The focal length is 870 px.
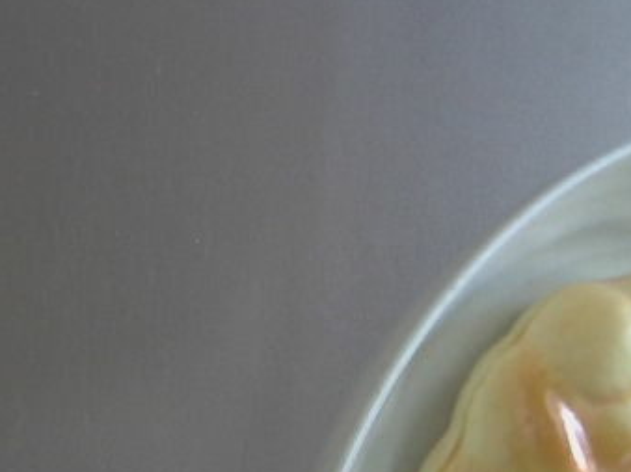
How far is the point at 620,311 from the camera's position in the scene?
7.03 inches

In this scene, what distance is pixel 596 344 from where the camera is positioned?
0.175 m

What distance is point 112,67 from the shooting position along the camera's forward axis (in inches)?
13.61

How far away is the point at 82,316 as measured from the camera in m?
0.347

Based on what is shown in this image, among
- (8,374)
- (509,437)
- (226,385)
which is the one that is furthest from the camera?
(226,385)

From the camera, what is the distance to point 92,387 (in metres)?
0.350

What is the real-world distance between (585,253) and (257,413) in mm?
231

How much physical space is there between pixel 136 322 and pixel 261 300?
0.058 meters

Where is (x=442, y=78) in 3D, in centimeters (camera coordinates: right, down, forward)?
(5.8, -7.3, 41.7)

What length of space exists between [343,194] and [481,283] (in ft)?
0.755

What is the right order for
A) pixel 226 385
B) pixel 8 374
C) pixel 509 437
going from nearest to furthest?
pixel 509 437, pixel 8 374, pixel 226 385

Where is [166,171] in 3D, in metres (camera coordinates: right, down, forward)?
(-0.062, -0.027, 0.359)

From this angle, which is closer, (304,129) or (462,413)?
(462,413)

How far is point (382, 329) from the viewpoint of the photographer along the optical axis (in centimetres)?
41.2

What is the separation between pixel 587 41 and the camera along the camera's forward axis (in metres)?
0.454

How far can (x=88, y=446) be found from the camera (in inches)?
13.80

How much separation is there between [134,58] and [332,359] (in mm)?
161

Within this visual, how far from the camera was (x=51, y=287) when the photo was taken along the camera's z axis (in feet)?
1.116

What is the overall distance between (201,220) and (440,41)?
0.467 ft

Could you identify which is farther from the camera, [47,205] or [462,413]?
[47,205]

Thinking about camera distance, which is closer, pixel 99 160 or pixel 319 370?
pixel 99 160

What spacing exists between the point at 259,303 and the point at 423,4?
0.157m

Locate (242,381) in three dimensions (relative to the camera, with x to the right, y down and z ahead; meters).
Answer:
(-0.032, 0.065, 0.381)
